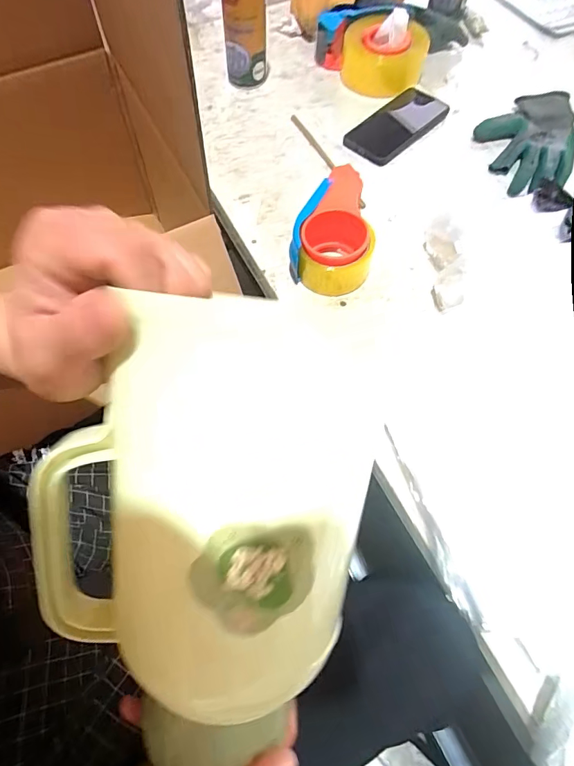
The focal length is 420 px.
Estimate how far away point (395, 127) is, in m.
0.64
